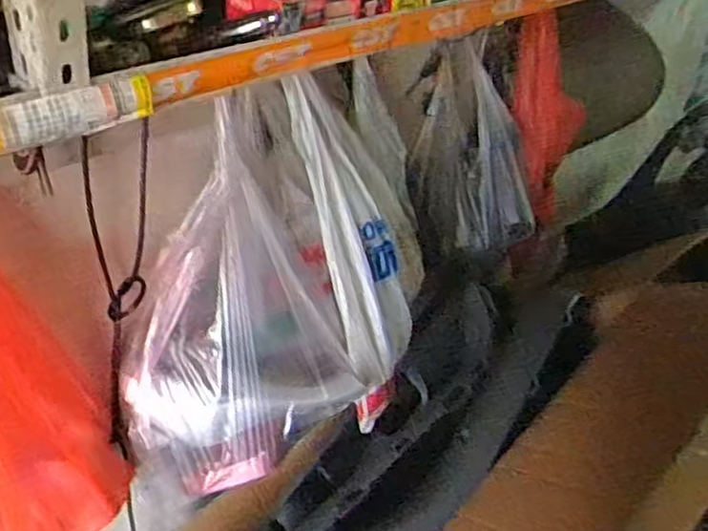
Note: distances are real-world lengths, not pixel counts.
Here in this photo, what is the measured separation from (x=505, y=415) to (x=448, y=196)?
0.35 metres

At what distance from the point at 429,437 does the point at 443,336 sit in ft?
0.73

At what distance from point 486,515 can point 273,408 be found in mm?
271

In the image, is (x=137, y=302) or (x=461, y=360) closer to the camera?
(x=137, y=302)

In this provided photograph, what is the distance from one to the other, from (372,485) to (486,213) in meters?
0.46

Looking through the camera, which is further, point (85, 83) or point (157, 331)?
point (157, 331)

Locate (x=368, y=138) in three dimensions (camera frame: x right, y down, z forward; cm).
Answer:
(1.9, -16.0, 87.3)

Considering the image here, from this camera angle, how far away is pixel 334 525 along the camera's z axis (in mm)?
869

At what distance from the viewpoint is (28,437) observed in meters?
0.66

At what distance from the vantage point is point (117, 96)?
0.40 metres

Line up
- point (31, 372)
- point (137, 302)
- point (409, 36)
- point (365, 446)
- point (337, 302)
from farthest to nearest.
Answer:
point (365, 446) → point (337, 302) → point (137, 302) → point (31, 372) → point (409, 36)

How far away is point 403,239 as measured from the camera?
3.003 feet

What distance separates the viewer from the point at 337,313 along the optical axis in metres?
0.84

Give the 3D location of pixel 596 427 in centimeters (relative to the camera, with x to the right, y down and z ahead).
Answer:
(28.3, 18.8, 80.4)

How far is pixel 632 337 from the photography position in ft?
3.73

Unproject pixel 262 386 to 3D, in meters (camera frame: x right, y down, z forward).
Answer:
(-0.104, 0.138, 0.788)

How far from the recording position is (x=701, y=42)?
2137 mm

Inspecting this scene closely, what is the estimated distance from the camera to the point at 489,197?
1.09 m

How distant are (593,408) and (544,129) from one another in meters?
0.49

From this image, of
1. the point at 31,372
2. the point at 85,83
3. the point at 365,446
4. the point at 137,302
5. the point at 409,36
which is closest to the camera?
the point at 85,83

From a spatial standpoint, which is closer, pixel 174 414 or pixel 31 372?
pixel 31 372

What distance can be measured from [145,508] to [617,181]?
1.29 meters

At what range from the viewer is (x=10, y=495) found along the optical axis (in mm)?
652
